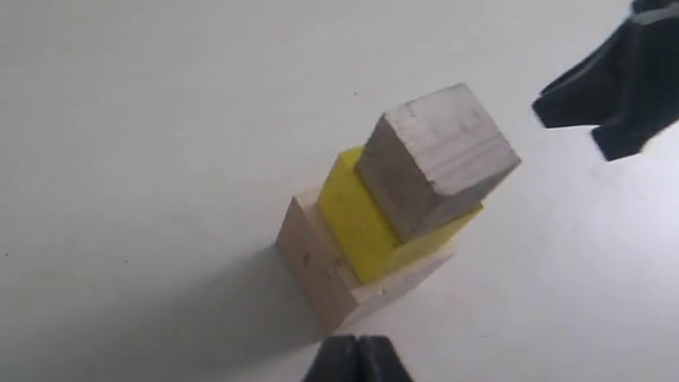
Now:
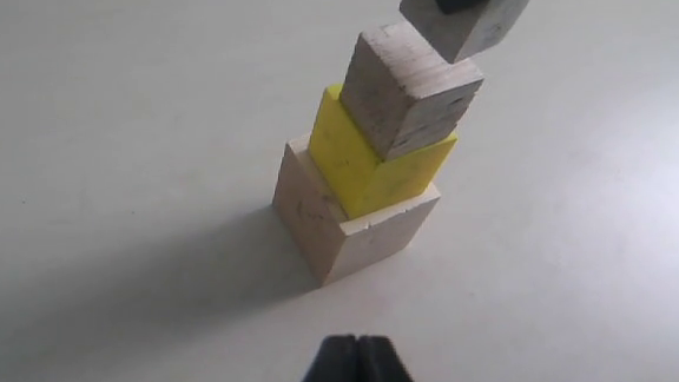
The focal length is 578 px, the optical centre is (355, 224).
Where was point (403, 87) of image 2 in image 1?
[431, 182]
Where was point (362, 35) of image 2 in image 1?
[385, 116]
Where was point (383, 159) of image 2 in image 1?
[403, 242]
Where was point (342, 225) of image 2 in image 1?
[353, 291]
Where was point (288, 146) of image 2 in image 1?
[294, 199]
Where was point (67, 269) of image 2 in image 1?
[58, 328]
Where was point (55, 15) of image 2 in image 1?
[33, 24]
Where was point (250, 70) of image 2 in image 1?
[249, 83]
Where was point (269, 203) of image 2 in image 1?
[272, 242]
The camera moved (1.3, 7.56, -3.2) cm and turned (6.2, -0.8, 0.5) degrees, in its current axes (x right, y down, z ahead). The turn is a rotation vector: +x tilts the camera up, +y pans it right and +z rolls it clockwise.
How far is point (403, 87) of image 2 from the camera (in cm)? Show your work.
In image 1: (431, 182)
Lens distortion: small
With the camera's turn undone = (431, 182) rotated by (-6.2, 0.8, -0.5) degrees = (439, 244)
Disparity in y = 244 - 87 = 157 px
Pixels from centre = 244 - 224 = 20 px
Depth = (focal length · move down - pixels from centre · move ahead) / disparity = (578 · 7.56 - 20 · (-3.2)) / 157 = (4369.68 - (-64)) / 157 = 4433.68 / 157 = 28.2 cm
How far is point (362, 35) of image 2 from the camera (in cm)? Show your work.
In image 1: (385, 116)
Lens distortion: small
With the camera's turn undone = (385, 116) rotated by (-6.2, 0.8, -0.5) degrees = (392, 179)
Disparity in y = 179 - 35 = 144 px
Pixels from centre = 179 - 224 = -45 px
Depth = (focal length · move down - pixels from centre · move ahead) / disparity = (578 · 7.56 - (-45) · (-3.2)) / 144 = (4369.68 - 144) / 144 = 4225.68 / 144 = 29.3 cm
